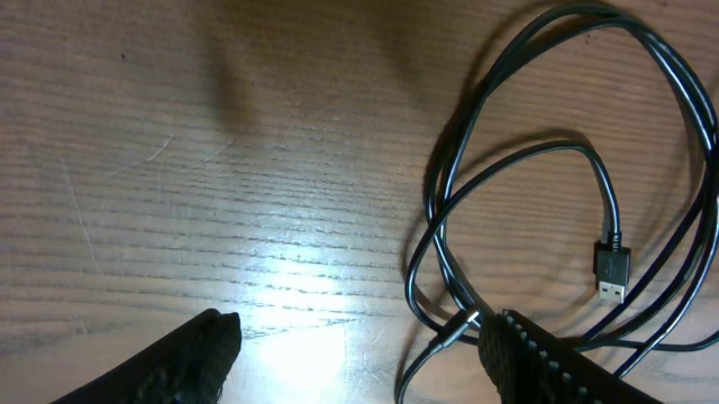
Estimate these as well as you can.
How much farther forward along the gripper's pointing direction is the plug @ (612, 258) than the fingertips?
9.3 centimetres
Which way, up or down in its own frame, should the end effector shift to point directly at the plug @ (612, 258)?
down
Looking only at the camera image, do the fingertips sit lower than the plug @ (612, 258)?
yes
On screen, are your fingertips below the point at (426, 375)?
no
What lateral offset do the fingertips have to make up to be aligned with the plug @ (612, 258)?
13.7 centimetres right
